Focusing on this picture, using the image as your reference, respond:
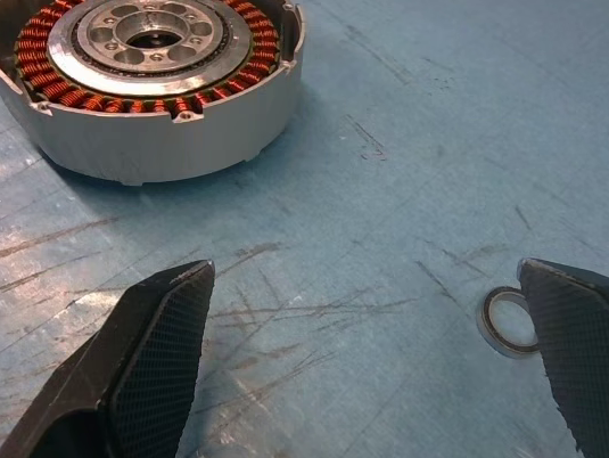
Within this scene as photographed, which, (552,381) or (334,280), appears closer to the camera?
(552,381)

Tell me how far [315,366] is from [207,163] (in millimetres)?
64

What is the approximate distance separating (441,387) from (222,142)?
0.089 m

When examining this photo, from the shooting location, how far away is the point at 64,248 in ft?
0.412

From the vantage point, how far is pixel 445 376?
0.116 m

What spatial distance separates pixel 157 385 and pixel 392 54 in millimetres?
175

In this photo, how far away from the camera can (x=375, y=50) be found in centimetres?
19.9

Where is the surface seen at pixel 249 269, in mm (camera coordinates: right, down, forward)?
(-16, 11, 128)

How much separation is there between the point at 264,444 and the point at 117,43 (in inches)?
4.80

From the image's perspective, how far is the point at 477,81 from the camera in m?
0.194

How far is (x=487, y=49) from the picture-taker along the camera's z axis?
0.210 meters

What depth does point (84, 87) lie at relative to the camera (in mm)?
128

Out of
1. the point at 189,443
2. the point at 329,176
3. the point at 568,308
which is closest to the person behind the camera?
the point at 568,308

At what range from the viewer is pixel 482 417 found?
11.2cm

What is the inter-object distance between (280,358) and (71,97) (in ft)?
0.301

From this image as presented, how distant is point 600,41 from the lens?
0.228 m

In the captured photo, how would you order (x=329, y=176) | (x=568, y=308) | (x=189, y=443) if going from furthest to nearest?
(x=329, y=176) → (x=189, y=443) → (x=568, y=308)

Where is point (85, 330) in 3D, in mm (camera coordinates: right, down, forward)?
(-55, 26, 113)

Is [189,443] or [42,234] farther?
[42,234]

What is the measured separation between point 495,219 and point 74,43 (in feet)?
0.478

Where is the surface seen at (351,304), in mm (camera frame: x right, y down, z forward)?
(13, 21, 125)

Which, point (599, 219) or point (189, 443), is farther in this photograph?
point (599, 219)

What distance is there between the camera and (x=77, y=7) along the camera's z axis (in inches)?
5.76
